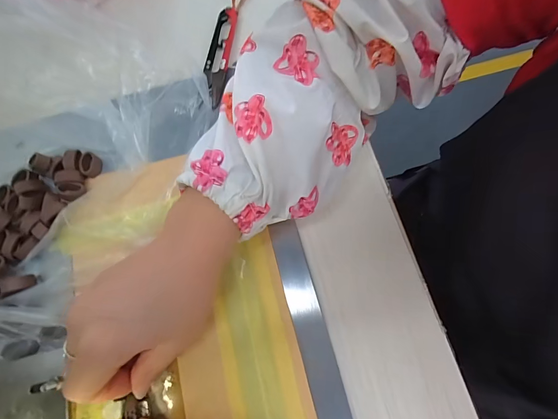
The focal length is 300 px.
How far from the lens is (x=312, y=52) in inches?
7.42

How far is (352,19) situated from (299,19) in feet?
0.108

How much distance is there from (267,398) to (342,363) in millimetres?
56

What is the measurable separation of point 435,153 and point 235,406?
43.4 centimetres

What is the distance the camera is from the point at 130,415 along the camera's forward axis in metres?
0.188

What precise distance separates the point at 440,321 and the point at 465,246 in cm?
8.1

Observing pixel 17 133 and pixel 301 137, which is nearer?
pixel 301 137

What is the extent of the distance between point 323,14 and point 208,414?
0.270 metres

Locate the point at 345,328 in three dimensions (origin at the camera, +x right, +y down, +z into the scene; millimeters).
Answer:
(47, 85, 215)

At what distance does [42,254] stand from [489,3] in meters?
0.333

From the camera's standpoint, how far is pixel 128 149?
25.0cm

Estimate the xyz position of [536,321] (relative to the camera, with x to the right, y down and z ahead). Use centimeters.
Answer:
(15.3, 6.7, 18.2)

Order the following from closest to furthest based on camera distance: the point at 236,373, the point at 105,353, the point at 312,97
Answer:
the point at 105,353
the point at 312,97
the point at 236,373

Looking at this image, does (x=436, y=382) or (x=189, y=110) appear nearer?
(x=436, y=382)

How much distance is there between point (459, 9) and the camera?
156 millimetres

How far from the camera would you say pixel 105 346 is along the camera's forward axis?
0.146 metres

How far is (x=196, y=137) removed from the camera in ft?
0.852

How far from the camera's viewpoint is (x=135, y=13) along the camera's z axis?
30.7cm

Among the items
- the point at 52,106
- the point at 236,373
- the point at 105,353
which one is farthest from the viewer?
the point at 52,106

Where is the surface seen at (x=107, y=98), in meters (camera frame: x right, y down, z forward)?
(-0.146, -0.094, 0.249)

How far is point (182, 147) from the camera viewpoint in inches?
10.16

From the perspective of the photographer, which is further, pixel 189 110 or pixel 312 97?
pixel 189 110

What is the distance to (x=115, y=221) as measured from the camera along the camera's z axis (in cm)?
23.3
